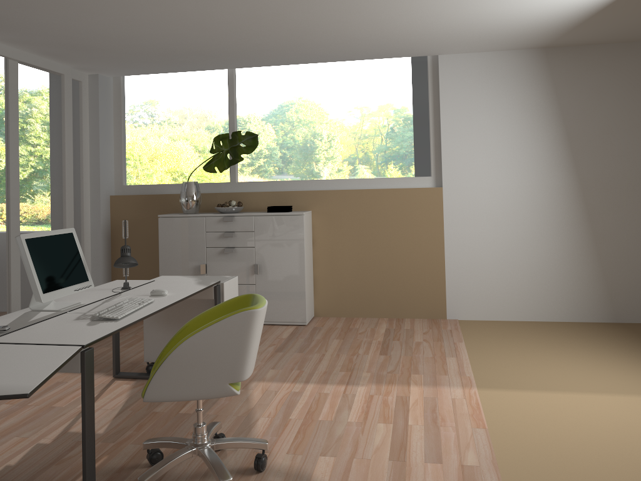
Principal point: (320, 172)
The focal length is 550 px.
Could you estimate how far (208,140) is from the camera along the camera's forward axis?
605 centimetres

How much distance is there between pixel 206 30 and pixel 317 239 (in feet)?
7.85

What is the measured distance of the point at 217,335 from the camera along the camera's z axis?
2430 millimetres

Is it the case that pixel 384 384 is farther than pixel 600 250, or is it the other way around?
pixel 600 250

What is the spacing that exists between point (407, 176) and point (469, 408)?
2738 mm

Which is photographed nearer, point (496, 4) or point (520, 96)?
point (496, 4)

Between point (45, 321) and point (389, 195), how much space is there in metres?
3.52

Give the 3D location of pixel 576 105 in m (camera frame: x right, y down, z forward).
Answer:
(2.45, -0.64, 5.27)

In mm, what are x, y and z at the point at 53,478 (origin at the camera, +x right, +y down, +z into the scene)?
(-1256, 1438, 2592)

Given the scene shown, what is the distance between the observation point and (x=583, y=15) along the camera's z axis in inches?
170

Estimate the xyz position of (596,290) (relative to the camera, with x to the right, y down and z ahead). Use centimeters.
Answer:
(261, 112, 520)

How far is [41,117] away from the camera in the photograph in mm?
5184

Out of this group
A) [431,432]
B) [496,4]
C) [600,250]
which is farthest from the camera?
[600,250]

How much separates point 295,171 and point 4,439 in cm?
352

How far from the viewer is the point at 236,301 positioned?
2772mm

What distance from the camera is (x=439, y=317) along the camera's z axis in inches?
215

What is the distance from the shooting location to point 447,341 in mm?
4671

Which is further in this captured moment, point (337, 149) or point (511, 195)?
point (337, 149)

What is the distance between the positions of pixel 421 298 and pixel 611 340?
5.54ft

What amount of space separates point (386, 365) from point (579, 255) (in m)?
2.37

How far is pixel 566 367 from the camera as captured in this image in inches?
156

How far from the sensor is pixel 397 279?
554cm

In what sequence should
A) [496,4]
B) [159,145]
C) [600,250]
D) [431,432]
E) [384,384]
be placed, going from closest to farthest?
[431,432], [384,384], [496,4], [600,250], [159,145]
